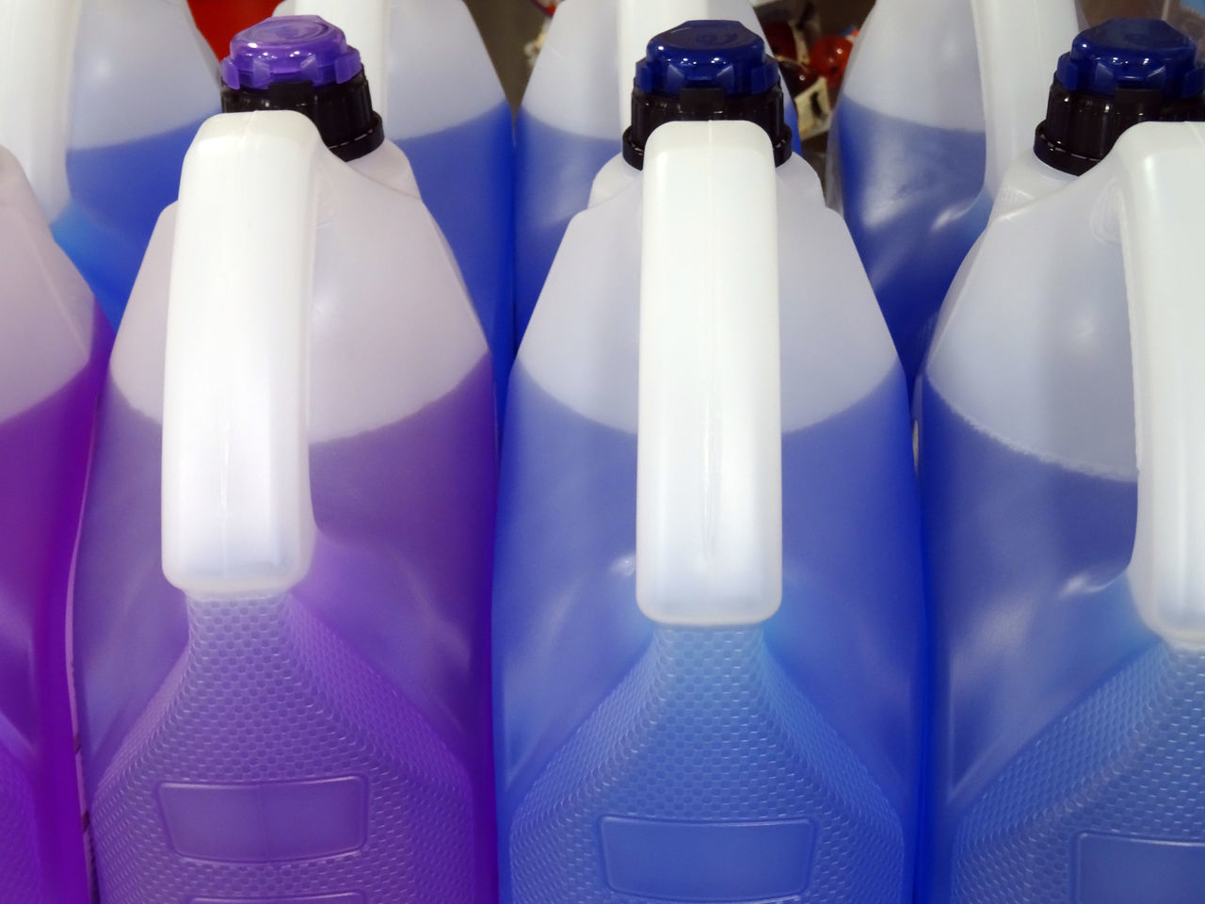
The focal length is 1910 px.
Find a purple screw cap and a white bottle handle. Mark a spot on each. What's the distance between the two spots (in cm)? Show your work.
Purple screw cap: pixel (289, 55), depth ≈ 65.4 cm
White bottle handle: pixel (709, 379), depth ≈ 54.8 cm
Difference in the image plane ≈ 17.9 cm
Depth difference = 65.4 − 54.8 = 10.6 cm
Total distance = √(difference in the image plane² + depth difference²) = √(17.9² + 10.6²) = 20.8 cm
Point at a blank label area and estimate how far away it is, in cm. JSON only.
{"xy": [265, 818], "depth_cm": 60.5}
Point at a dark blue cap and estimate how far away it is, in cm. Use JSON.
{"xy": [708, 60], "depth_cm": 63.7}
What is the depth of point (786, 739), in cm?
57.8
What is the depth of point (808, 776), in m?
0.583
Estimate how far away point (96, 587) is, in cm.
65.1
